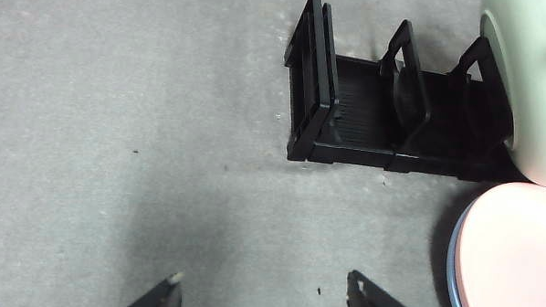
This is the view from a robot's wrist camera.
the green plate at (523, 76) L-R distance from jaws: right: 18.2 centimetres
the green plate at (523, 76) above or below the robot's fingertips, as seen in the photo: above
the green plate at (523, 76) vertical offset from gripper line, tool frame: up: 4.0 centimetres
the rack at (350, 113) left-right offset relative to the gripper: right: 8.0 centimetres
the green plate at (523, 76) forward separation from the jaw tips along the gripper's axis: 19.8 centimetres
